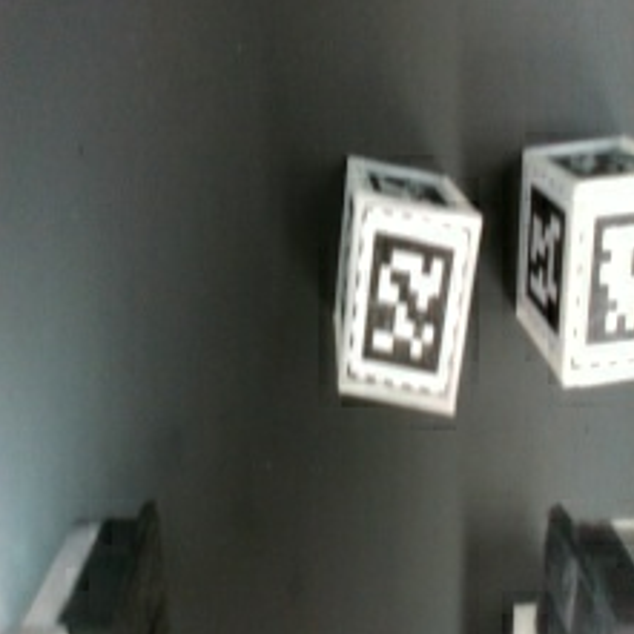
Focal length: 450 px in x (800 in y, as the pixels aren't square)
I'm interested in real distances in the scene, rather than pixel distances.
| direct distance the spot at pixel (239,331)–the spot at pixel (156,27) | 5.6 centimeters. |
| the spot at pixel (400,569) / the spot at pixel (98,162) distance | 12.6 centimeters. |
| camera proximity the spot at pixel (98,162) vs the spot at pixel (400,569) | The spot at pixel (98,162). |
